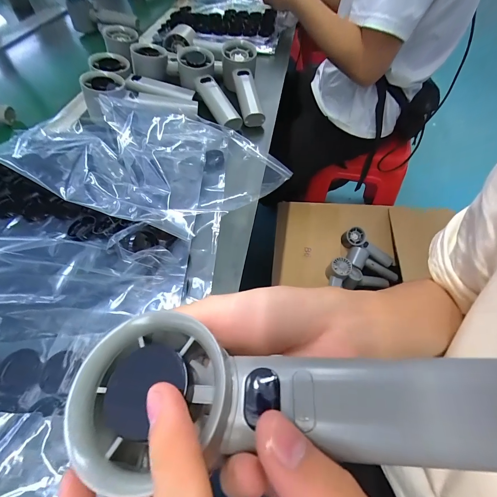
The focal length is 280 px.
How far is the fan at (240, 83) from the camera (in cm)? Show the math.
Endpoints: (236, 39), (247, 127)
Real size: about 14.5 cm
Apparent size = sqrt((247 - 236)^2 + (127 - 39)^2) = 89 px
Depth = focal length * real size / apparent size = 280 * 14.5 / 89 = 45.6 cm
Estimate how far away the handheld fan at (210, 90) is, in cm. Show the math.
Endpoints: (192, 46), (231, 129)
Real size: about 14.3 cm
Apparent size = sqrt((231 - 192)^2 + (129 - 46)^2) = 92 px
Depth = focal length * real size / apparent size = 280 * 14.3 / 92 = 43.5 cm
